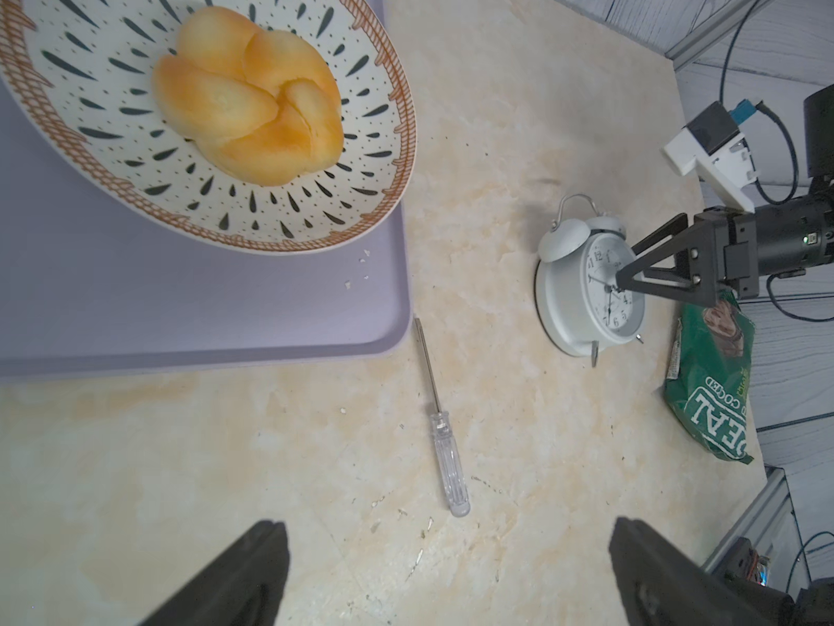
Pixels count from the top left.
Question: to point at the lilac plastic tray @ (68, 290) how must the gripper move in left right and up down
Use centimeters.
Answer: Left by 17.7 cm; up by 2.8 cm

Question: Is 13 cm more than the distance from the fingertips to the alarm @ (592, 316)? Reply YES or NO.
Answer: NO

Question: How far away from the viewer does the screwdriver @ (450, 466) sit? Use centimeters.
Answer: 26.3 cm

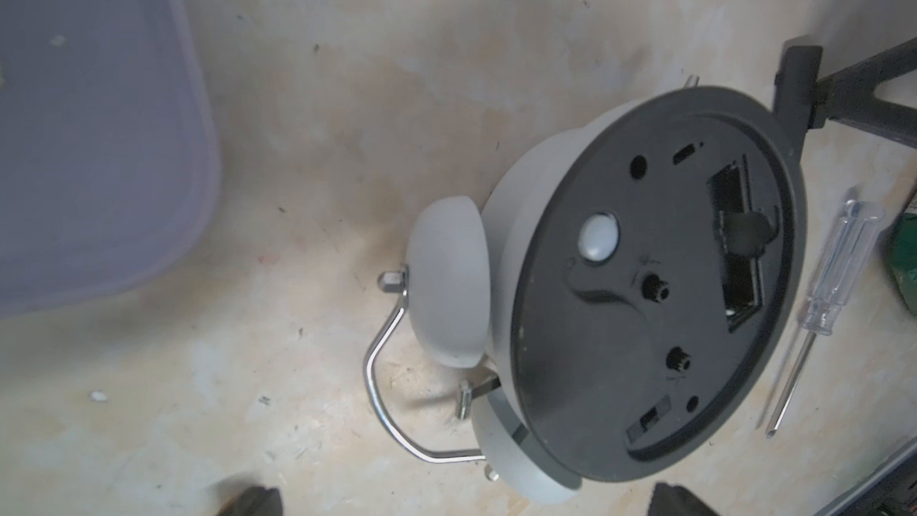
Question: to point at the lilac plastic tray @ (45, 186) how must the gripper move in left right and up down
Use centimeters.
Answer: Left by 10.0 cm; up by 6.1 cm

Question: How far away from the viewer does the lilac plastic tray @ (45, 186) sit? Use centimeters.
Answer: 9.7 cm

